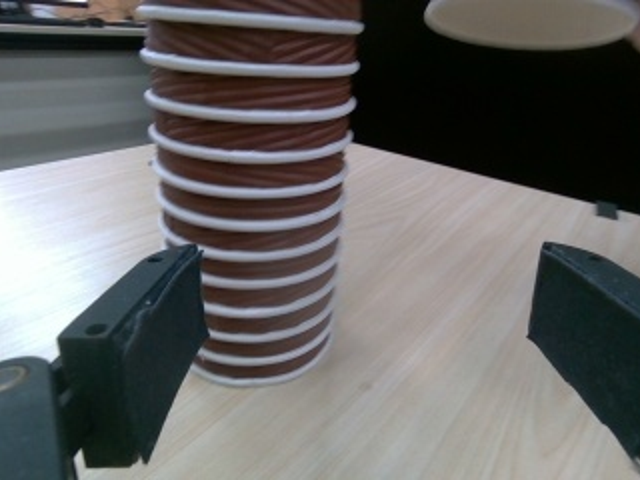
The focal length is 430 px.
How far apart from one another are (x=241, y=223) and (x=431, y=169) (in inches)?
16.99

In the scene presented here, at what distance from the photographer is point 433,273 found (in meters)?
0.316

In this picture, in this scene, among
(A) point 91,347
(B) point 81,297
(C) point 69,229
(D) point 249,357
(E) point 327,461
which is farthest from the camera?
(C) point 69,229

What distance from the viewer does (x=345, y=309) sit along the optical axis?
0.270 metres

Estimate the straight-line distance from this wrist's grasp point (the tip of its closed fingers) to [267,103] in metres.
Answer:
0.075

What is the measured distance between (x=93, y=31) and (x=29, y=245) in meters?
1.385

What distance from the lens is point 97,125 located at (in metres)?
1.529

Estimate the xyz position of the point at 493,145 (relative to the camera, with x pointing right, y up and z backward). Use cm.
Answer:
(26.9, 14.8, -66.8)

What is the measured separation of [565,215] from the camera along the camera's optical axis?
0.443 metres

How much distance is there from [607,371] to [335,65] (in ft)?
0.435

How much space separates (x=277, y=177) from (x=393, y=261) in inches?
7.17

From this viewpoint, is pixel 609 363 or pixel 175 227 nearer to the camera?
pixel 609 363

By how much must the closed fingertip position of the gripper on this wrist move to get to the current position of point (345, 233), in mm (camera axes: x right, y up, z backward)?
(9, 12, -252)

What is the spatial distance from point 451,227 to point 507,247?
0.052 metres

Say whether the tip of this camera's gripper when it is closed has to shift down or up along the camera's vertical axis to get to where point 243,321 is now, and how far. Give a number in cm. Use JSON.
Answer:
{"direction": "down", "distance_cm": 2.9}

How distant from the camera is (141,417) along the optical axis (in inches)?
2.79

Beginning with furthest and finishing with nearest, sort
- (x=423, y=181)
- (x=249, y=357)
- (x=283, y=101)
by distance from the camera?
(x=423, y=181)
(x=249, y=357)
(x=283, y=101)

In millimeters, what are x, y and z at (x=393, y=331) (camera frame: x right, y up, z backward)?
(43, -53, -253)

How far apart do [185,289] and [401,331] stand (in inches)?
7.28

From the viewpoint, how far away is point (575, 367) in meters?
0.086

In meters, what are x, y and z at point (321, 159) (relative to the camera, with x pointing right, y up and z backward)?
(0.000, 0.033, -0.175)

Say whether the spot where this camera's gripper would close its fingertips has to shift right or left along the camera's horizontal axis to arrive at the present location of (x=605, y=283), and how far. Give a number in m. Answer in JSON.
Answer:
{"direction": "right", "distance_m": 0.041}

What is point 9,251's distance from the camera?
1.012ft

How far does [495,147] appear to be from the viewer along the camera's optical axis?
666 millimetres

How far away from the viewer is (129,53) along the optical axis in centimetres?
152.7

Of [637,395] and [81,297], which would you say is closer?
[637,395]

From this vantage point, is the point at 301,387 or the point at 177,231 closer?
the point at 177,231
